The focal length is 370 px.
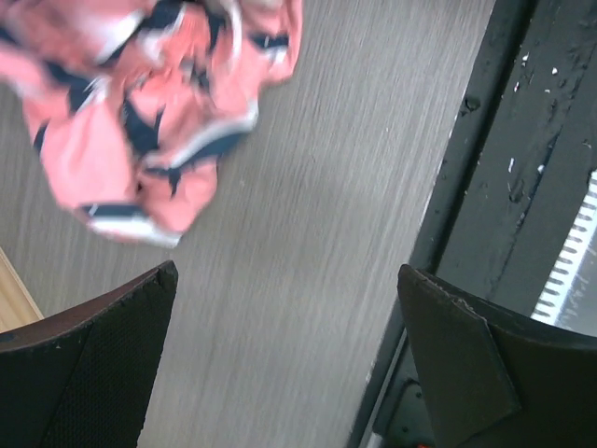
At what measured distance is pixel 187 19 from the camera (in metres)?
0.287

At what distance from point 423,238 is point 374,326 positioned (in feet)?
0.325

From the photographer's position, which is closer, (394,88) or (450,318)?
(450,318)

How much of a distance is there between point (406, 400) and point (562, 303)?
0.179 meters

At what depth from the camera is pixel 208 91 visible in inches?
11.72

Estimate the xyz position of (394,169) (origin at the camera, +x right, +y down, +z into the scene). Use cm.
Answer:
(8.8, -5.3, 34.2)

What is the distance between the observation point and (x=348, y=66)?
33.1 centimetres

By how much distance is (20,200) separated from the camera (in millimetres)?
360

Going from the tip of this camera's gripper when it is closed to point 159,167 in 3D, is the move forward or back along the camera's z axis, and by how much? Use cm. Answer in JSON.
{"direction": "forward", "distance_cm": 13.6}

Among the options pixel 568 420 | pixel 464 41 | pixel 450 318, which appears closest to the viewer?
pixel 568 420

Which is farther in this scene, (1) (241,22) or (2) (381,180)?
(2) (381,180)

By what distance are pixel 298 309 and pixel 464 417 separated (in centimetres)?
27.5

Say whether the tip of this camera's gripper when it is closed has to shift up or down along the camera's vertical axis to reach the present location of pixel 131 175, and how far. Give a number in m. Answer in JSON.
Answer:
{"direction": "up", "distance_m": 0.056}

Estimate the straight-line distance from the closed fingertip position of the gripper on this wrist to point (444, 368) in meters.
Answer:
0.067

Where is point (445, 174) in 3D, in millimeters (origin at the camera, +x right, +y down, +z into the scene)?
(139, -50, 348)

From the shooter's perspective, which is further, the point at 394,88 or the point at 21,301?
the point at 21,301

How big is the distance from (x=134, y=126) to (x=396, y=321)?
0.973ft

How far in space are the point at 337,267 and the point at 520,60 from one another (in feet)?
0.824

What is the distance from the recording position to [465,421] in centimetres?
9.5

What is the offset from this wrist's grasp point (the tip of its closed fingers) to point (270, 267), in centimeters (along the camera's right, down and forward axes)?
(-2.5, 2.2, 21.0)

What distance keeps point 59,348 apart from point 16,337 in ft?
0.037

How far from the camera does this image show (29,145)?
35.2 centimetres

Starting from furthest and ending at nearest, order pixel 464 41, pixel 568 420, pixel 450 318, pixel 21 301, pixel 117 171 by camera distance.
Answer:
pixel 21 301
pixel 464 41
pixel 117 171
pixel 450 318
pixel 568 420

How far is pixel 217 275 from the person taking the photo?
36.2cm

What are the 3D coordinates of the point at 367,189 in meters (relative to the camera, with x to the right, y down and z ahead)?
(0.064, -0.034, 0.345)

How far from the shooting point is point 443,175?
1.144 ft

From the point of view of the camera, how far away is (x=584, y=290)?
1.141 feet
